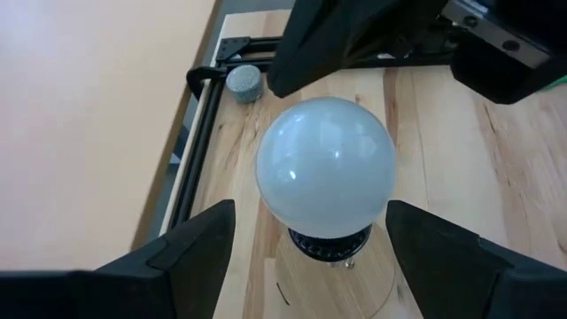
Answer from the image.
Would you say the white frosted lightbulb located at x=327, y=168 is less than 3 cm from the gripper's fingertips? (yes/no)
Yes.
